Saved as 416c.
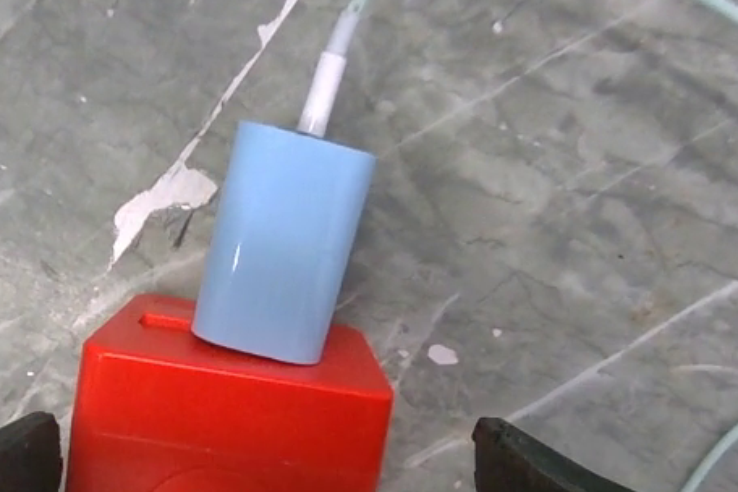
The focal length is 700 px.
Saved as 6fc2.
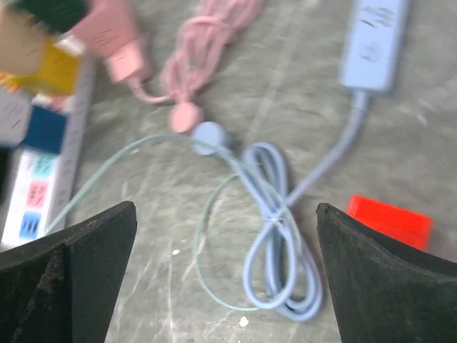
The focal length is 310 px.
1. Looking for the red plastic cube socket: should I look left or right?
right
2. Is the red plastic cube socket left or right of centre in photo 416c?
left
